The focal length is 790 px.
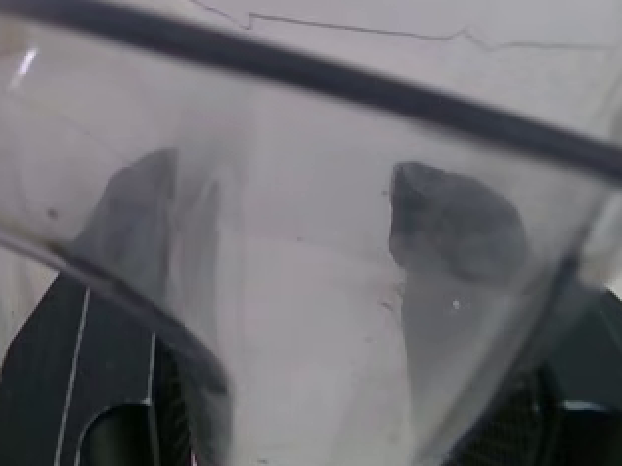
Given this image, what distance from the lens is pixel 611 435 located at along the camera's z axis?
0.225 ft

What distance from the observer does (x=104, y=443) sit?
0.199 feet

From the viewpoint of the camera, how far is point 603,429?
0.224ft

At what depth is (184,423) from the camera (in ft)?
0.23

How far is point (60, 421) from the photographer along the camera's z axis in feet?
0.19

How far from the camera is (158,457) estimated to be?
66 millimetres

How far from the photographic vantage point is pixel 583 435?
69 millimetres
